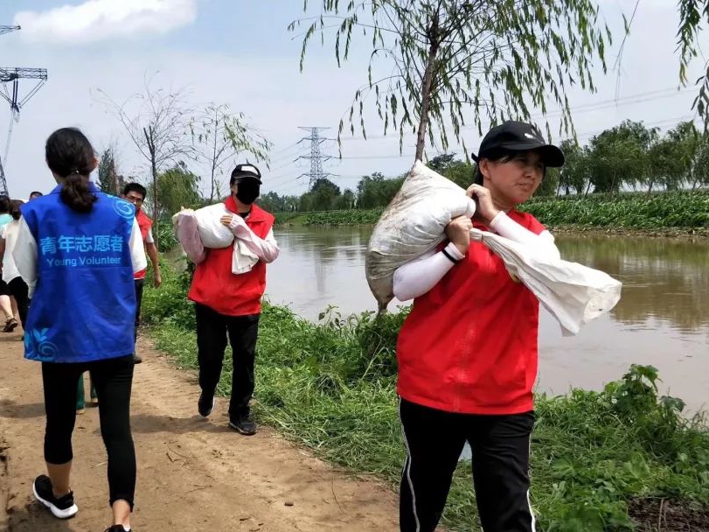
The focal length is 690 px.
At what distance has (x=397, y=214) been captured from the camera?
2146 millimetres

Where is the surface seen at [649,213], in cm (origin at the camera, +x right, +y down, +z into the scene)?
(1228, -220, 2927)

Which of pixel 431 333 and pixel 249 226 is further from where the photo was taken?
pixel 249 226

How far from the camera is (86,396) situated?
17.3 ft

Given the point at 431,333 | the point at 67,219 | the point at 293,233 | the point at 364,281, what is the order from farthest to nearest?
the point at 293,233, the point at 364,281, the point at 67,219, the point at 431,333

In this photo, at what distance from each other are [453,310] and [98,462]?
277 cm

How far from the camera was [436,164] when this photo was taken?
276 inches

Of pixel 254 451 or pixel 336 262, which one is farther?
pixel 336 262

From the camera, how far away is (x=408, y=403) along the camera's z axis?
2179 millimetres

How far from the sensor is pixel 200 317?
450 cm

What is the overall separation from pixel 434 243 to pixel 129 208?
4.68ft

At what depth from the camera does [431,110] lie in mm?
5884

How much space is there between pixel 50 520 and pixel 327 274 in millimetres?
13616

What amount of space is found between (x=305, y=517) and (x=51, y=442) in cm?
122

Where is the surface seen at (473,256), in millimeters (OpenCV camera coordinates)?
(353, -27, 2065)

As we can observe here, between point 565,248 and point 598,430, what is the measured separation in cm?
1956

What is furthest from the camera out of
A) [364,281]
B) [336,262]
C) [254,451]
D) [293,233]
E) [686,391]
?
[293,233]

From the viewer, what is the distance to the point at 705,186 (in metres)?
36.8

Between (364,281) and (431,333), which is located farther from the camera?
(364,281)

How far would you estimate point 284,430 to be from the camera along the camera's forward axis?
4.49 m

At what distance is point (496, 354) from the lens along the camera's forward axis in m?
2.05

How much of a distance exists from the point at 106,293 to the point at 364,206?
62.8 metres

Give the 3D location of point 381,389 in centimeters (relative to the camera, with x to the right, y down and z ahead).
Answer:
(20, 93, 520)
